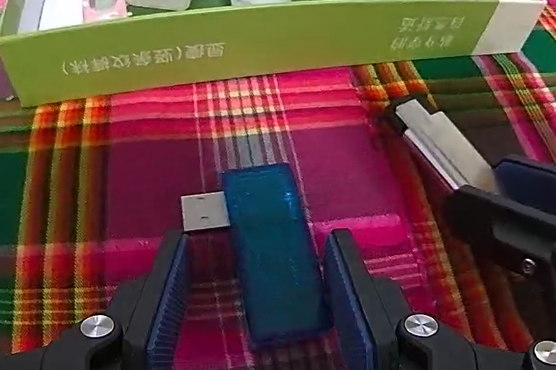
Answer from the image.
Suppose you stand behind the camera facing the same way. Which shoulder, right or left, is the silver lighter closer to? right
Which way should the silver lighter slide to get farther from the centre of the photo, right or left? right
